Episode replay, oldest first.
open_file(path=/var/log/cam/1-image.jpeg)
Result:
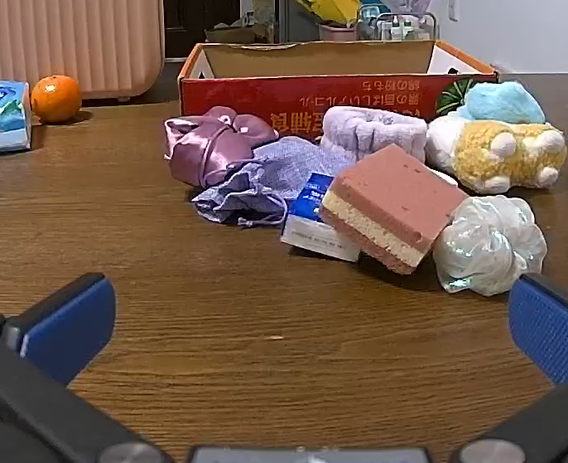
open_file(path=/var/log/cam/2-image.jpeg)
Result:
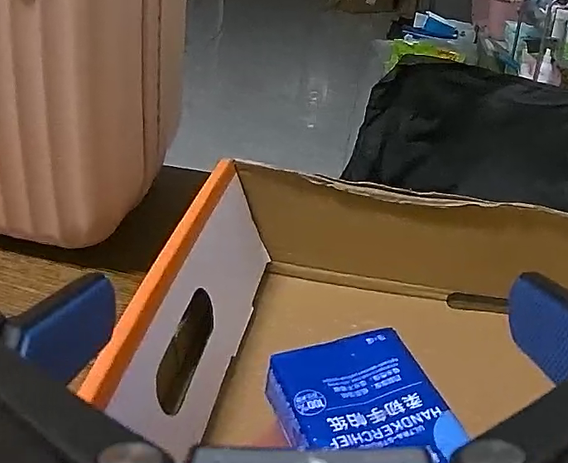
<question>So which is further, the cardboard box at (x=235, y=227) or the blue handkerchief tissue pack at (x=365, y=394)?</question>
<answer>cardboard box</answer>
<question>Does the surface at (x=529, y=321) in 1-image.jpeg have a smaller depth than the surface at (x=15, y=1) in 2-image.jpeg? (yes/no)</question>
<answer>yes</answer>
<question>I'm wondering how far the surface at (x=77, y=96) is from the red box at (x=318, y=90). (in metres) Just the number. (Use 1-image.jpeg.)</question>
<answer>0.312</answer>
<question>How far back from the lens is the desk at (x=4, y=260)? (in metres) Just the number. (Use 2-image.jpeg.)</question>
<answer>0.353</answer>
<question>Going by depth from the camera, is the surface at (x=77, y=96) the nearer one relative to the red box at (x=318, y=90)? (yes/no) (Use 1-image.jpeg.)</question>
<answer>no</answer>
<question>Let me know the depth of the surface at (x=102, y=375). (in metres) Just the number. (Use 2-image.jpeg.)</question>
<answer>0.200</answer>
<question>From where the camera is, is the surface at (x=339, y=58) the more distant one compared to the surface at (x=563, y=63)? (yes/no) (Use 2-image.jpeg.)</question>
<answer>yes</answer>
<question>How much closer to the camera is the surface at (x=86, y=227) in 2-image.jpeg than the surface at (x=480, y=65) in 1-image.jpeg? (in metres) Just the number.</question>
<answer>0.323</answer>
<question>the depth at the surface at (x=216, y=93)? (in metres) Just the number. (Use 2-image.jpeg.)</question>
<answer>2.607</answer>
